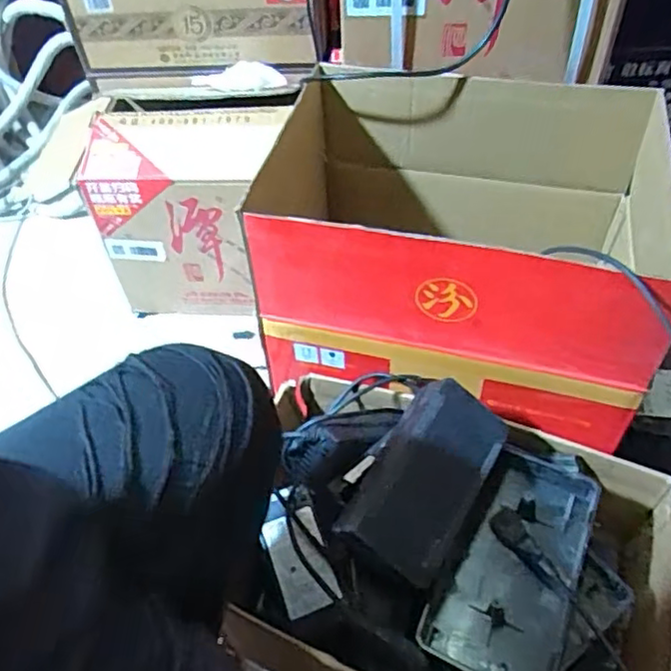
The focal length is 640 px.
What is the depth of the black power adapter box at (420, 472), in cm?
55.8
